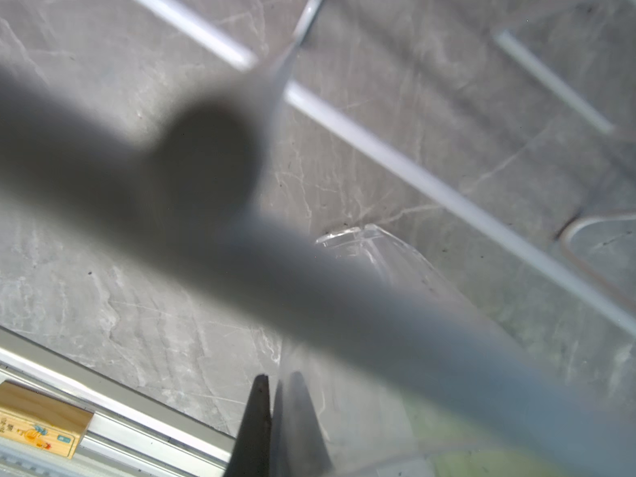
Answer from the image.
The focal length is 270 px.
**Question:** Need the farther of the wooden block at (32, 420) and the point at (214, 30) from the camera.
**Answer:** the wooden block at (32, 420)

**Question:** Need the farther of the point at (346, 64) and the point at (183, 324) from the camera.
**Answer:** the point at (183, 324)

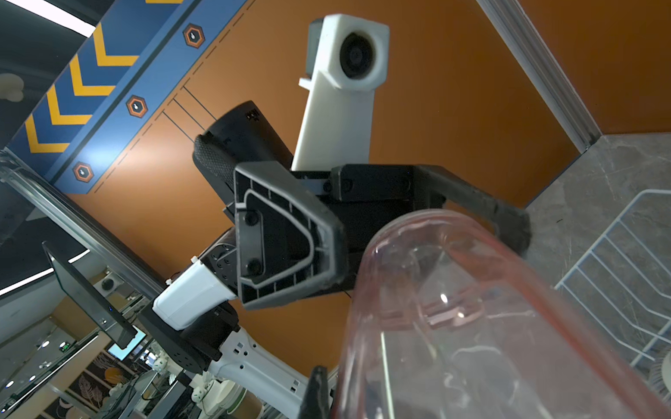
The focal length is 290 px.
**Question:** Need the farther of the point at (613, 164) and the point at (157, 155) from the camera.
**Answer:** the point at (157, 155)

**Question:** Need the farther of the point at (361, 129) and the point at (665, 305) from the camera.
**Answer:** the point at (665, 305)

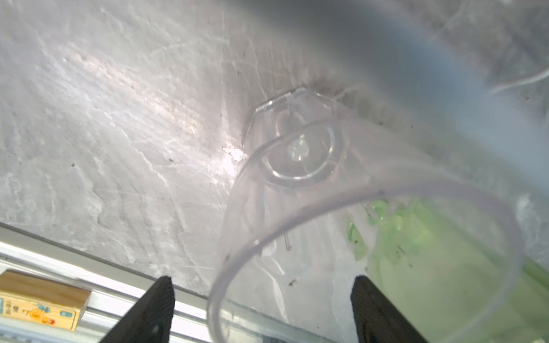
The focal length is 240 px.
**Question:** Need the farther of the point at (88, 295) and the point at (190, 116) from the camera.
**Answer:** the point at (88, 295)

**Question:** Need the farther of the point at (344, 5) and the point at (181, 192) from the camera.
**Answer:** the point at (181, 192)

